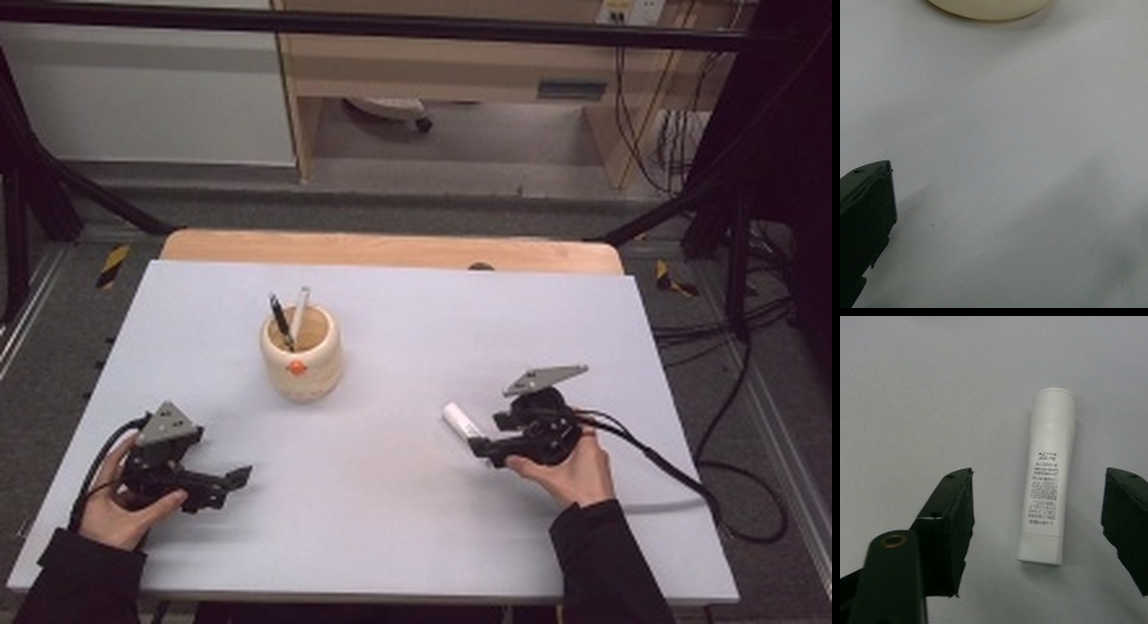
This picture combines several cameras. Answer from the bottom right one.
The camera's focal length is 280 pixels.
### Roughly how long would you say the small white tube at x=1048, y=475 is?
The real-world length of the small white tube at x=1048, y=475 comes to approximately 87 millimetres.

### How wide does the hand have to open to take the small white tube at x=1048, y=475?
The physical width of the small white tube at x=1048, y=475 comes out to 20 millimetres.

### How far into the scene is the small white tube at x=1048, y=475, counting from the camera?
In this image, the depth of the small white tube at x=1048, y=475 is roughly 133 millimetres.

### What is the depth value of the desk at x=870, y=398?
The camera is separated from the desk at x=870, y=398 by 195 millimetres.

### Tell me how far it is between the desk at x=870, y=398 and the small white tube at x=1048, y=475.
As the crow flies, the desk at x=870, y=398 to the small white tube at x=1048, y=475 is 142 millimetres.

